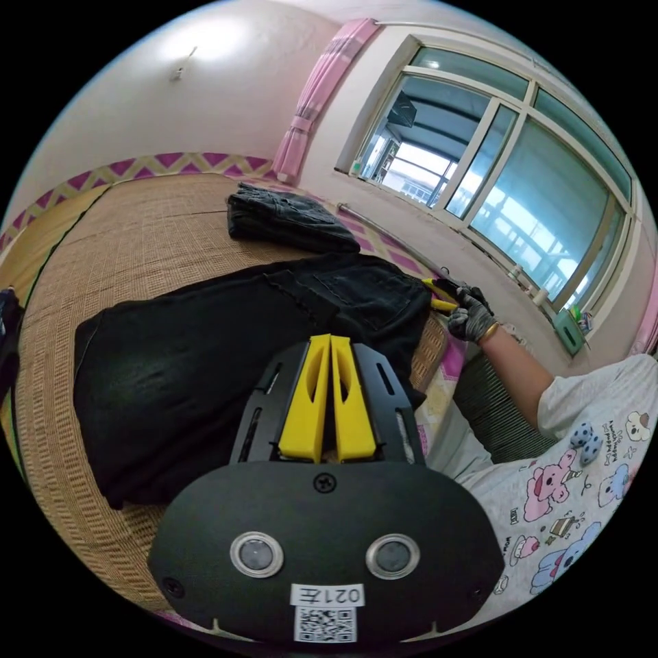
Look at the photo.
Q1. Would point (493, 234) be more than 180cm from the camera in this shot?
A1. No

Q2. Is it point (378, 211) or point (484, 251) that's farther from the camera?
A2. point (378, 211)

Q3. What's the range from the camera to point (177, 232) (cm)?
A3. 36.0

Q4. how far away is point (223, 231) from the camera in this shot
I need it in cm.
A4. 43.2

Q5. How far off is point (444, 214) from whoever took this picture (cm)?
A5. 102.0

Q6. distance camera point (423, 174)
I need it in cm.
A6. 103.8

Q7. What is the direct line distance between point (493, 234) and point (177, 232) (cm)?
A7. 163.7

